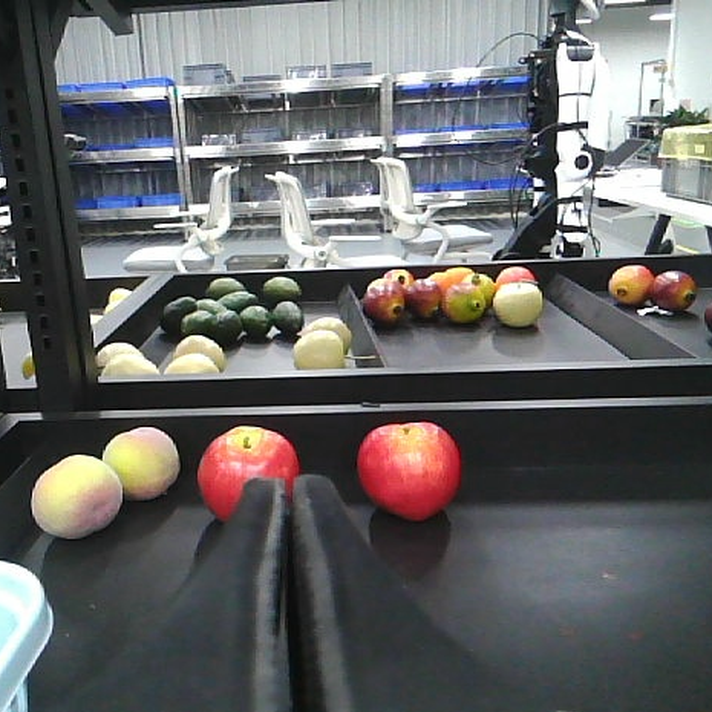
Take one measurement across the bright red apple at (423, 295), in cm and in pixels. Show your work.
Real span: about 7.3 cm
Edges: (423, 279), (423, 317)
Span in the image = 317 - 279 = 38 px
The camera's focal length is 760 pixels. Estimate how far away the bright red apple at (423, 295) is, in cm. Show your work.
Distance = focal length * real span / span in the image = 760 * 7.3 / 38 = 146.0 cm
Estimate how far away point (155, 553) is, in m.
0.698
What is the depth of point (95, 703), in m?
0.061
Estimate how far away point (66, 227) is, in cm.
87.2
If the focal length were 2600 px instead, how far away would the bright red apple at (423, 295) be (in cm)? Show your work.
Distance = focal length * real span / span in the image = 2600 * 7.3 / 38 = 499.5 cm
